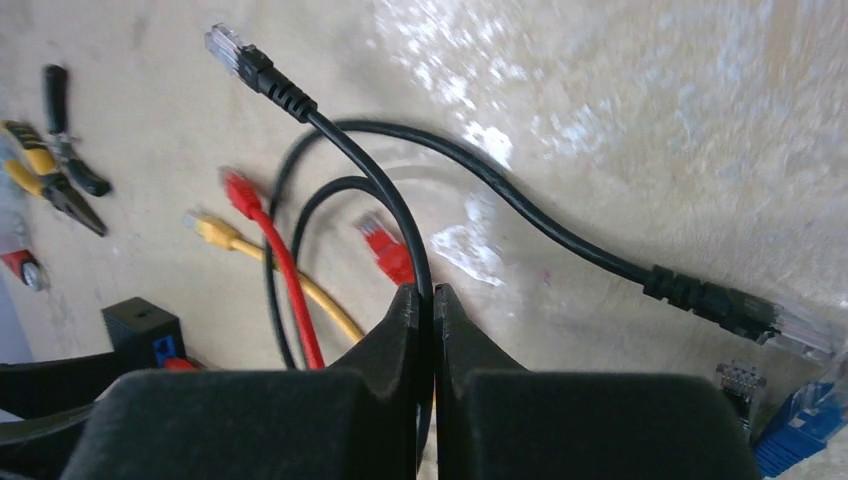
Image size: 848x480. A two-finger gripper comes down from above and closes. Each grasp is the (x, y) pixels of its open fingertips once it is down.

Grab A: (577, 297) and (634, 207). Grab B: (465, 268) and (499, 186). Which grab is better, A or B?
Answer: A

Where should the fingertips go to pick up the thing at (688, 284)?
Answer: [[552, 308], [630, 174]]

